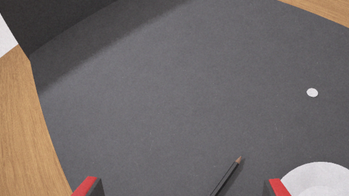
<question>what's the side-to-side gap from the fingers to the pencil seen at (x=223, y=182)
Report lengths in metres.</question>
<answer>With respect to the gripper tips, the lateral displacement of the pencil seen at (x=223, y=182) is 0.047 metres right.</answer>
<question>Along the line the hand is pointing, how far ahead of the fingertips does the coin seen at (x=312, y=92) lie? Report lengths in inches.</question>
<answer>The forward offset of the coin seen at (x=312, y=92) from the gripper's fingertips along the gripper's axis is 13.2 inches.</answer>
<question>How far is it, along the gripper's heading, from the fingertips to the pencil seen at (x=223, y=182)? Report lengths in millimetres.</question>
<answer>Ignoring sideways offset, the pencil seen at (x=223, y=182) is ahead of the fingertips along the gripper's axis by 211 millimetres.</answer>
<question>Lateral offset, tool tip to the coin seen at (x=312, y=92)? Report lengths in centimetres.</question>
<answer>To line the gripper up with the coin seen at (x=312, y=92), it needs to move 24.6 centimetres right.</answer>
